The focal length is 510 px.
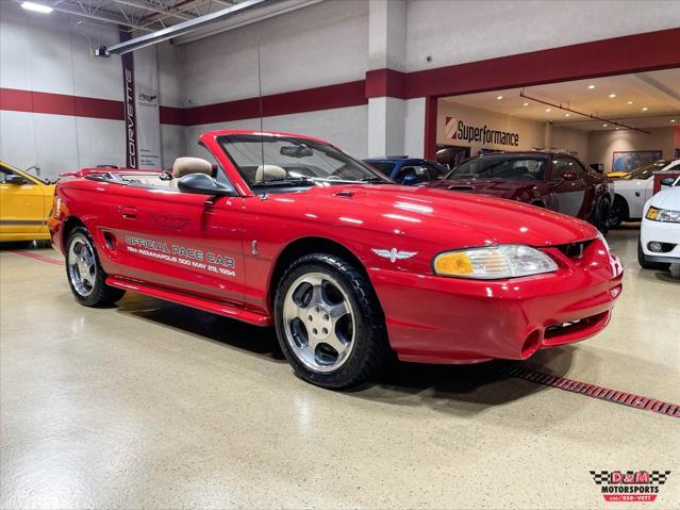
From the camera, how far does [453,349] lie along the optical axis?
2.01 metres

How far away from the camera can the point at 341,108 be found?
42.2 ft

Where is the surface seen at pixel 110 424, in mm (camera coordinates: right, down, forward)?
(-929, 684, 2060)

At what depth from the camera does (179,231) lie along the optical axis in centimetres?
290

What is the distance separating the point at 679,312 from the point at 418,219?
9.33ft

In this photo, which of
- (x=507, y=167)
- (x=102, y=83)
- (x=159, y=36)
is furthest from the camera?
(x=102, y=83)

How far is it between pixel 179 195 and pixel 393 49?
9.55 meters

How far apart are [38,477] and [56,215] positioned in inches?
108

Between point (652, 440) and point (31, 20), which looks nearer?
point (652, 440)

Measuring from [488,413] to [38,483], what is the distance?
1685 millimetres

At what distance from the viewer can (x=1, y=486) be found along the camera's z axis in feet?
5.44

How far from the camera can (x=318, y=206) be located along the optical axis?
2356mm

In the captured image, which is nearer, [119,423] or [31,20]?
[119,423]

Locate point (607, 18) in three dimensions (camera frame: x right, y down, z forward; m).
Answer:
(4.69, -4.14, 8.93)

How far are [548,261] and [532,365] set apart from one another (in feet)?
2.85

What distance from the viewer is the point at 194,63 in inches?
664

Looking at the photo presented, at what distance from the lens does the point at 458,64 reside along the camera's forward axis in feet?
35.4

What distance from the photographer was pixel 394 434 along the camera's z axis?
6.44 feet

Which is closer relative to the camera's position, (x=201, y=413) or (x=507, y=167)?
(x=201, y=413)

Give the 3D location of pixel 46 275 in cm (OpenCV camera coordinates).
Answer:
(-305, 21, 529)

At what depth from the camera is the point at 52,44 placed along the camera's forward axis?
14337 millimetres

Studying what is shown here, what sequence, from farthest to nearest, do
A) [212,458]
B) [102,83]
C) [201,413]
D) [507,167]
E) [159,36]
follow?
1. [102,83]
2. [159,36]
3. [507,167]
4. [201,413]
5. [212,458]

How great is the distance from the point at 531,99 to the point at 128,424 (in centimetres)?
1685
